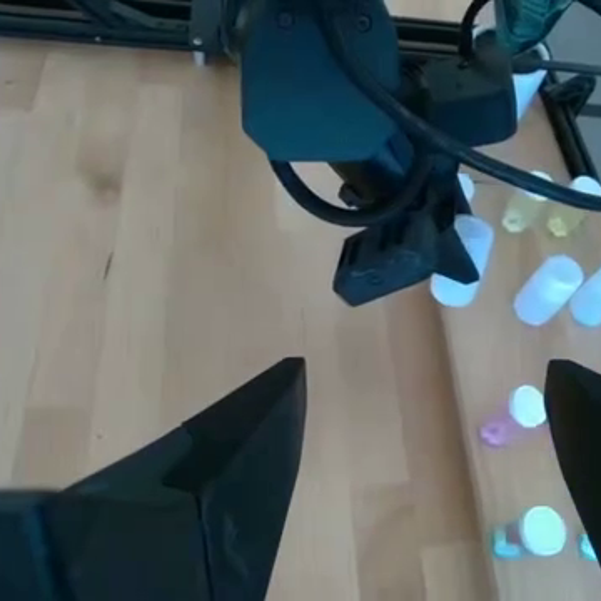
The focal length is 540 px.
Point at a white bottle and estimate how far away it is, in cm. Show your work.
Pixel: (555, 281)
Edges: (521, 320), (575, 260)
Size in the image = sqrt((575 - 521)^2 + (320 - 260)^2) = 81 px
True size: about 6.6 cm
Depth = focal length * true size / size in the image = 540 * 6.6 / 81 = 44.0 cm
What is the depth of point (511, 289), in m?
0.472
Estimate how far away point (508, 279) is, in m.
0.477
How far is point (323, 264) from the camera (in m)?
0.505
